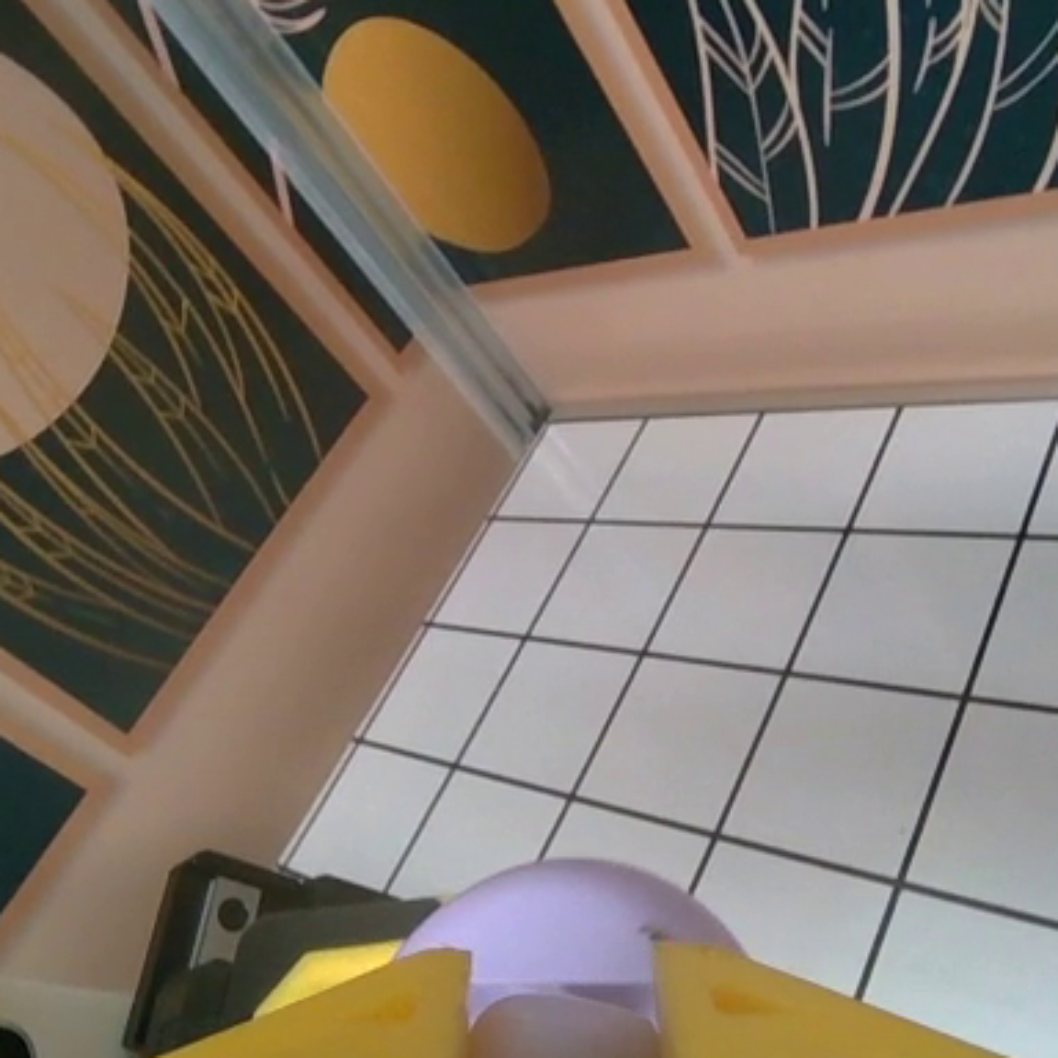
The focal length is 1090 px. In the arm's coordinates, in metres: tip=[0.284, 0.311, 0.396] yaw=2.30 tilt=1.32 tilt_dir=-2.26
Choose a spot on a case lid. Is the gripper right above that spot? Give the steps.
Case lid: pixel (546, 916)
Going straight down, the gripper lands: below the picture
Gap right in the picture ≈ -0.010 m
Gap up in the picture ≈ 0.019 m
Picture right, in the arm's axes = (cos(yaw), sin(yaw)) = (cos(2.30), sin(2.30)) = (-0.666, 0.746)
Picture up, in the arm's axes = (-sin(yaw), cos(yaw)) = (-0.746, -0.666)
Move = gap right · picture right + gap up · picture up = -0.010 · (-0.666, 0.746) + 0.019 · (-0.746, -0.666) = (-0.008, -0.020) m
Goal = tip + move = (0.284, 0.311) + (-0.008, -0.020) = (0.276, 0.291) m
Length of the move = √((-0.008)² + (-0.020)²) = 0.022 m
Lined up (within 0.02 m)? 0.022 ≥ 0.02, so no
